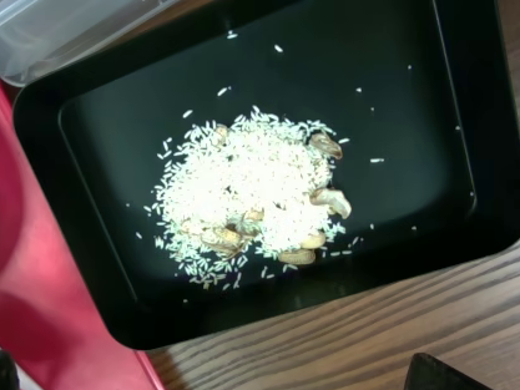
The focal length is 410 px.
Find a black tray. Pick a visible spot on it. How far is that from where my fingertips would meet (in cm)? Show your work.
Where the fingertips would meet: pixel (209, 371), depth ~ 9.5 cm
Black tray: pixel (440, 198), depth ~ 26.5 cm
Forward = object depth - fingertip depth = 26.5 - 9.5 = 17.0 cm
Right of the fingertips ~ 15.2 cm
Down from the fingertips ~ -5.1 cm
Total distance = sqrt(forward**2 + right**2 + down**2) = sqrt(17.0**2 + 15.2**2 + (-5.1)**2) = 23.4 cm
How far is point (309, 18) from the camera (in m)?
0.24
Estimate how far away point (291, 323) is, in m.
0.30
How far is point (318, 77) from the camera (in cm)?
25.3
